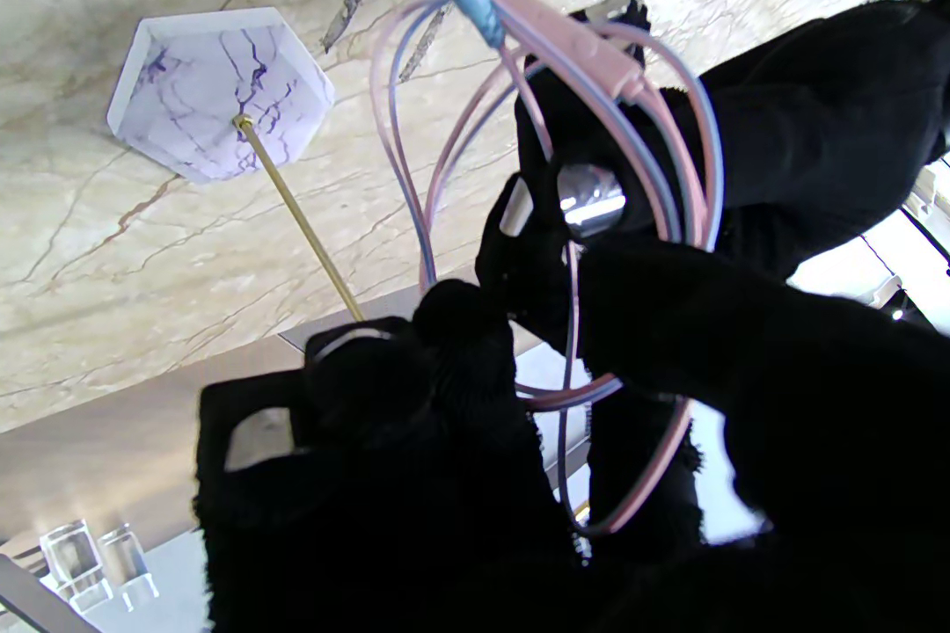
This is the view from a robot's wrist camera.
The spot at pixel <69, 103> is 0 mm above the table.
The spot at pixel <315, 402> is 186 mm above the table.
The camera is 207 mm above the table.
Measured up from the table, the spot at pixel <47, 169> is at 0 mm.
